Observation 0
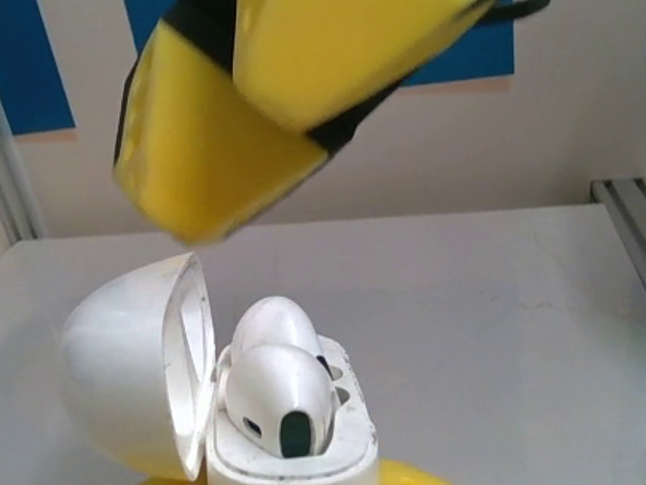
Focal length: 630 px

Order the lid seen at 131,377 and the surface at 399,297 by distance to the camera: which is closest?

The lid seen at 131,377

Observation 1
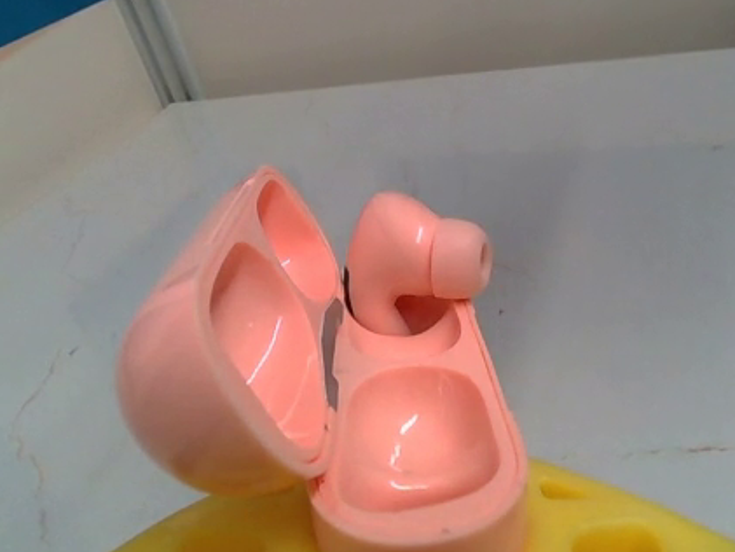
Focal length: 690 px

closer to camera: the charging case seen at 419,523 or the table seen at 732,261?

The charging case

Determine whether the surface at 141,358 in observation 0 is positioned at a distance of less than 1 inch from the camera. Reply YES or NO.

NO

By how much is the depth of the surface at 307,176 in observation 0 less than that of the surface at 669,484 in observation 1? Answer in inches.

3.1 inches

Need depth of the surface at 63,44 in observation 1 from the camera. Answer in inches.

About 28.8 inches

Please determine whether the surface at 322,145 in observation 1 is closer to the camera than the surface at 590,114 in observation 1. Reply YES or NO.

NO

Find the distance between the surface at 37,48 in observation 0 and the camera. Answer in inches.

About 29.6 inches

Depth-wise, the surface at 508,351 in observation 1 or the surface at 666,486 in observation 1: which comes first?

The surface at 666,486 in observation 1

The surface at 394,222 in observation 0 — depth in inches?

About 26.6 inches

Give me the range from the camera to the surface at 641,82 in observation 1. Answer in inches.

About 21.2 inches

